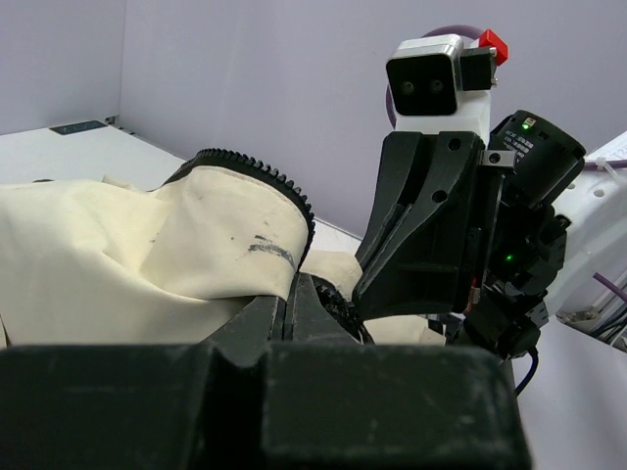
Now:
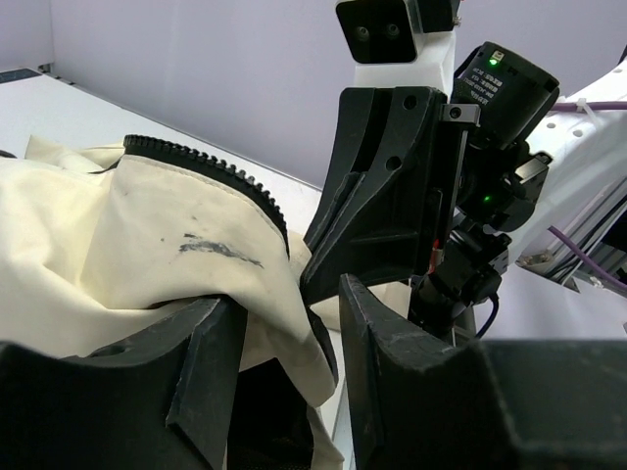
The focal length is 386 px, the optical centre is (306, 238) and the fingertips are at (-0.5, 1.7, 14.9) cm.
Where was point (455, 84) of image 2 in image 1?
[491, 138]
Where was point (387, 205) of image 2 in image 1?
[428, 239]
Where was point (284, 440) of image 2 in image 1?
out of view
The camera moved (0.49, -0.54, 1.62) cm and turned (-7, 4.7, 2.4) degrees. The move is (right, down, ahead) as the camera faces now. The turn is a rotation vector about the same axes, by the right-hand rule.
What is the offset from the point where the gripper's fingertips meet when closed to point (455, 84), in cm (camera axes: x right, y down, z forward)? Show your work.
In image 1: (491, 138)
Lens distortion: small
With the camera's turn undone = (491, 138) rotated by (7, -4.7, -2.4) degrees = (455, 83)
Shift in y = 83 - 84 = -1 px, too small to triangulate
Depth ≈ 26.4 cm
Right of the camera ≈ 10.3 cm
Down from the camera ≈ -10.7 cm
From the fingertips = (right, down, depth) - fingertips = (10.3, -10.7, 26.4) - (-0.5, 1.7, 14.9) = (10.8, -12.4, 11.5) cm
Between the fingers? no
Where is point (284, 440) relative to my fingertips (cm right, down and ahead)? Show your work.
In image 1: out of view, so can't triangulate
Depth ≈ 29.0 cm
Right of the camera = (x - centre x) · depth / focal length = (284 - 306) · 29.0 / 386 = -1.7 cm
Down from the camera = (y - centre y) · depth / focal length = (440 - 238) · 29.0 / 386 = 15.2 cm
From the fingertips = (right, down, depth) - fingertips = (-1.7, 15.2, 29.0) - (-0.5, 1.7, 14.9) = (-1.2, 13.5, 14.1) cm
Between the fingers? no
